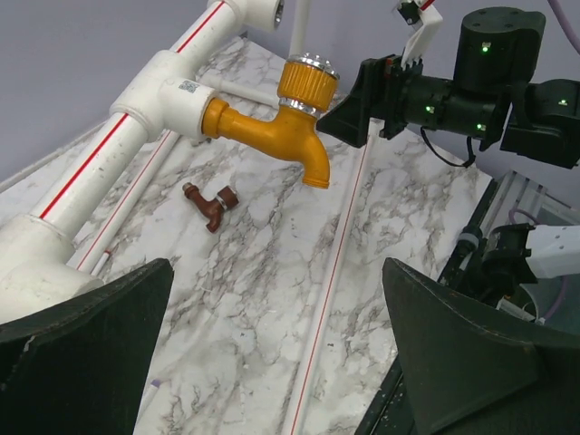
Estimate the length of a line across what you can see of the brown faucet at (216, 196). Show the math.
Actual size ≈ 6.6 cm
Opposite edges: (198, 209), (229, 188)
Apparent size = √((229 - 198)² + (209 - 188)²) = 37 px
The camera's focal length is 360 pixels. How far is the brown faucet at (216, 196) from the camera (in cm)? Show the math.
Distance = focal length · actual size / apparent size = 360 · 6.6 / 37 = 64.2 cm
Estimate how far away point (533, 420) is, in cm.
6.2
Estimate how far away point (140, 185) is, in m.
0.66
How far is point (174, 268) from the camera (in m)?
0.58
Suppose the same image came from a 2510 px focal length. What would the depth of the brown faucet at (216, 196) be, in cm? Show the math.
Distance = focal length · actual size / apparent size = 2510 · 6.6 / 37 = 447.7 cm
